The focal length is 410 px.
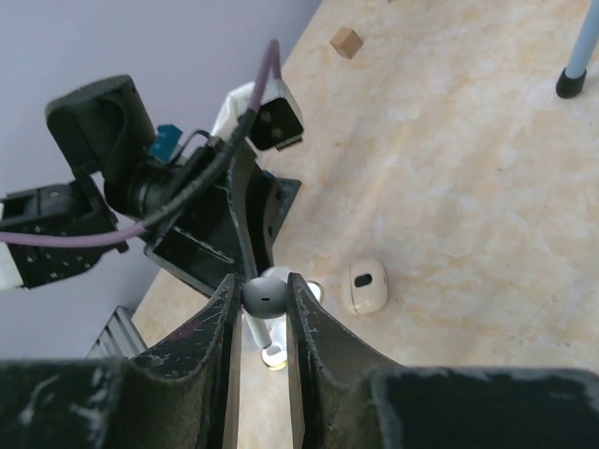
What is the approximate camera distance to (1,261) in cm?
28.3

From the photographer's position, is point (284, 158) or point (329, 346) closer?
point (329, 346)

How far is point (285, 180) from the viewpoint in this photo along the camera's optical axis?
0.563 m

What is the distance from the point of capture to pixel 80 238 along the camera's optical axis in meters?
0.284

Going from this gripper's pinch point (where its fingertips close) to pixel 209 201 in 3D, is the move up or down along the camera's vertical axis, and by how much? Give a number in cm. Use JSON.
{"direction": "up", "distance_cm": 3.6}

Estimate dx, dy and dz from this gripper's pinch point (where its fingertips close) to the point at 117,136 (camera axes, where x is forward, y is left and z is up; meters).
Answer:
(0.138, 0.120, 0.086)

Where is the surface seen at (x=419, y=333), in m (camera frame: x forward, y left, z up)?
(0.356, -0.104, -0.095)

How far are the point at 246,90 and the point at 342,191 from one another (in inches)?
8.80

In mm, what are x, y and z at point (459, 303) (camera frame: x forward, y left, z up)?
(346, -134, -67)

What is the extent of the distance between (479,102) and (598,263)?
20.1 cm

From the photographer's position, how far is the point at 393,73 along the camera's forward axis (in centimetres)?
53.1

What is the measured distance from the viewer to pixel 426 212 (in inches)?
16.00

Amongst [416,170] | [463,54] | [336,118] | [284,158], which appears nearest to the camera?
[416,170]

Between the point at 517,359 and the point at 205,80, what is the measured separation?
0.634 meters

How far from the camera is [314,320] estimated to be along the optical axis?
0.327ft

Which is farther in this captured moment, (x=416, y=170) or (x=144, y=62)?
(x=144, y=62)

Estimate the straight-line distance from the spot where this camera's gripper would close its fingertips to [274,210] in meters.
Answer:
0.161

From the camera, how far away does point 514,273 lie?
1.081 feet

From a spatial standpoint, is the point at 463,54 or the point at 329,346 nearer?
the point at 329,346

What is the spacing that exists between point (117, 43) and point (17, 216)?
429 mm

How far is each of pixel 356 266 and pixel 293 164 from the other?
0.230m

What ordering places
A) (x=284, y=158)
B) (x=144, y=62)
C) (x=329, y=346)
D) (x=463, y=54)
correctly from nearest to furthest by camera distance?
1. (x=329, y=346)
2. (x=463, y=54)
3. (x=284, y=158)
4. (x=144, y=62)

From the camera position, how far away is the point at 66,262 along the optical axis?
30.0 centimetres

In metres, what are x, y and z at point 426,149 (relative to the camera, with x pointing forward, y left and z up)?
(0.441, -0.135, 0.081)

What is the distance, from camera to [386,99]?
518 millimetres

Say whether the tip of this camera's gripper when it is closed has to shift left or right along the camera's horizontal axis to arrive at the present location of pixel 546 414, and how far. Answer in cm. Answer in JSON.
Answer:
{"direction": "right", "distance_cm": 3.2}

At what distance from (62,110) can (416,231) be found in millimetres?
321
